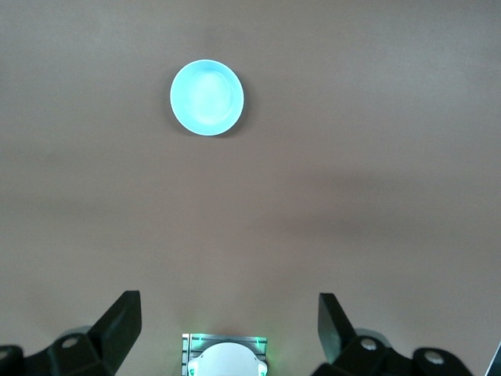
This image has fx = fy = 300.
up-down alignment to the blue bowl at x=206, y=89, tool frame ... up 19cm
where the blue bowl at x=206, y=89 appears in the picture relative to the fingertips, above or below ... above
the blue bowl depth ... 53cm
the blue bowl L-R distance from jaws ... left 7cm
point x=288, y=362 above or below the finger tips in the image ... below
